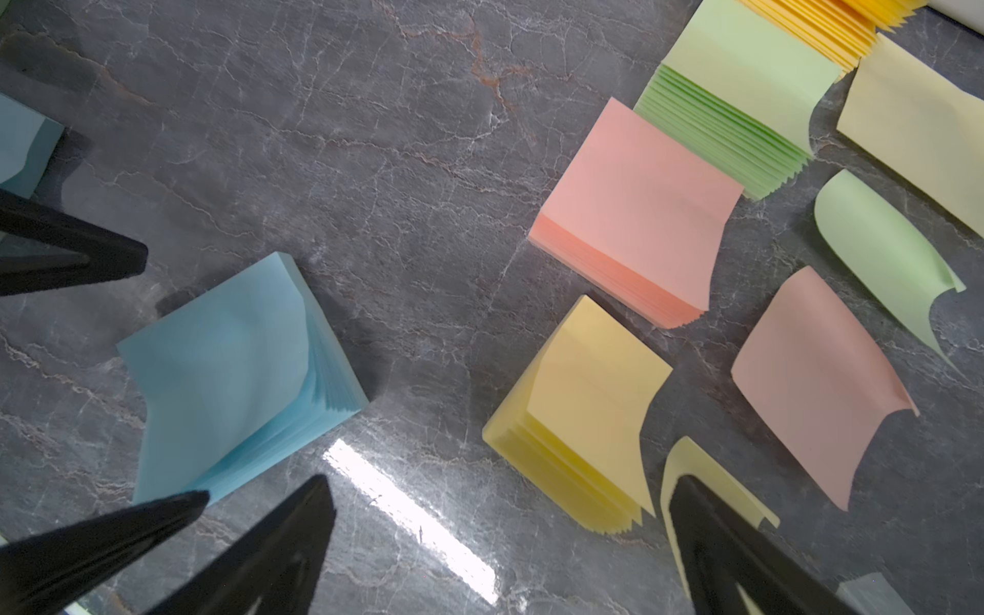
Along the gripper's pointing direction, how far is the fingertip plane from the pink page located at (815, 376)? Tell me briefly.
About 7.3 cm.
how far left right up down to get on the green page located at (750, 62)
Answer in a sentence.
Slide 12.7 cm to the right and 11.0 cm up.
Forward distance along the tool axis, fingertips to the green page located at (750, 62)? Tell me briefly.
15.0 cm forward.
left or right for the pink page located at (815, 376)
Tell me briefly.
Right, that's it.
